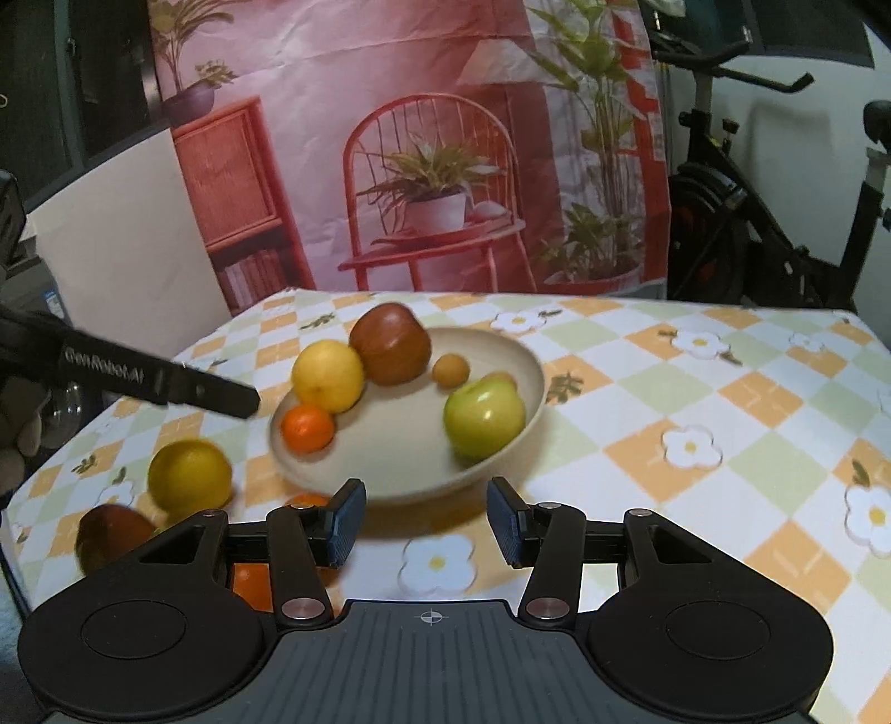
If a robot cleared objects in order of distance from the camera, nearest first, would the red apple at pixel x=390, y=346 be cleared before the reddish fruit at pixel x=112, y=535?
no
Stretching a string straight from the camera to each, which of the partly hidden orange at pixel x=251, y=580 or the red apple at pixel x=390, y=346 needs less string?
the partly hidden orange
Someone told to hand over the right one of the reddish fruit at pixel x=112, y=535 and the partly hidden orange at pixel x=251, y=580, as seen in this photo, gives the reddish fruit at pixel x=112, y=535. Was that wrong?
yes
